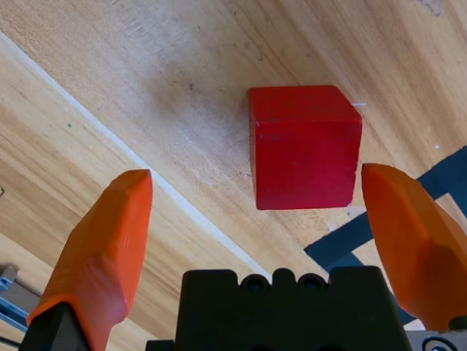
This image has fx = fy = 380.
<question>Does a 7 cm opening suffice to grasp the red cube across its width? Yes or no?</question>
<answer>Yes</answer>
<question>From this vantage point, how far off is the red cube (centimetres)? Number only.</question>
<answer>14.0</answer>
